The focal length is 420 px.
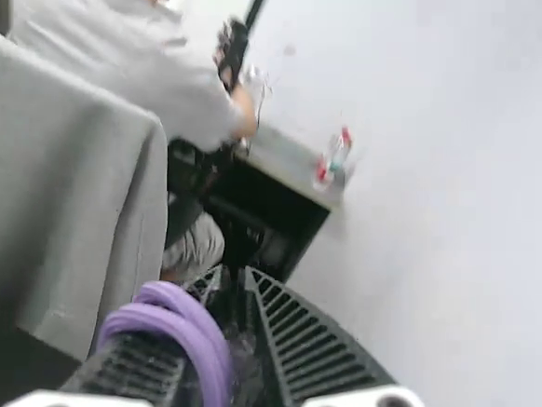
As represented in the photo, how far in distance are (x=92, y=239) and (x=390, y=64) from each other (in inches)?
54.89

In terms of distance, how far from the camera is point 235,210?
1.787m

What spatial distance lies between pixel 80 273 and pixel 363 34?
1.433 m

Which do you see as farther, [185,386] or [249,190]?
[249,190]

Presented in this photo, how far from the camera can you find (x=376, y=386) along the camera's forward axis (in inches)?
3.22

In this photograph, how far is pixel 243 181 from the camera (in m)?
1.753

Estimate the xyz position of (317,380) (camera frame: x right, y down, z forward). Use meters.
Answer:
(0.009, 0.036, 0.086)

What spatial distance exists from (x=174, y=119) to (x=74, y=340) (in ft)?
1.678

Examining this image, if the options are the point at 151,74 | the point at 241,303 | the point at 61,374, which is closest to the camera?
the point at 241,303

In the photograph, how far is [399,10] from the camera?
159.0 cm

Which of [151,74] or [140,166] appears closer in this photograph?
[140,166]

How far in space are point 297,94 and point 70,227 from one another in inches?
52.64

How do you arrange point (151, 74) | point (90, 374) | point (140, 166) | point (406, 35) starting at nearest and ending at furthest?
point (90, 374) → point (140, 166) → point (151, 74) → point (406, 35)

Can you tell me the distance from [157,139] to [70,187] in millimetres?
145

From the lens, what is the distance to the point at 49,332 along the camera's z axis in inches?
25.90

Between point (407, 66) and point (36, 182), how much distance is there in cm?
141.7

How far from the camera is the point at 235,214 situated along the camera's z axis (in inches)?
70.33

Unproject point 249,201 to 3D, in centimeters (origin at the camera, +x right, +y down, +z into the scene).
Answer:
(-9.3, -0.8, 177.6)

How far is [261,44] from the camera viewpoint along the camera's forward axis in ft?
5.823

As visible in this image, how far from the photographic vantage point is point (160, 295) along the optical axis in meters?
0.109

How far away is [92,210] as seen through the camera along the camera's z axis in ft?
2.037

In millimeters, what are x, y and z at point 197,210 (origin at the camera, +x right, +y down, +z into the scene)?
(-208, 21, 1193)

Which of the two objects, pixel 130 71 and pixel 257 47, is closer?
pixel 130 71
